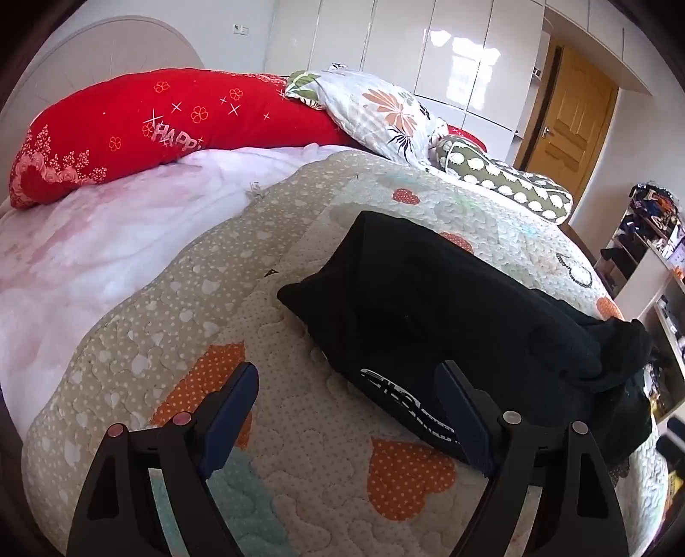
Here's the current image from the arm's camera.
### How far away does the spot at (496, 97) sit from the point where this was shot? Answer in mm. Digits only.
1316

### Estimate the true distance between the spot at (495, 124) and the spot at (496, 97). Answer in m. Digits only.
0.231

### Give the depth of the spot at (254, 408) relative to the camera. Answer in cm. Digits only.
15.1

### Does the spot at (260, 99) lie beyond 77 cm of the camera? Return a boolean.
false

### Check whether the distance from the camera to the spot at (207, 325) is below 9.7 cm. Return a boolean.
false

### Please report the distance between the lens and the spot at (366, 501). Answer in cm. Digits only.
11.7

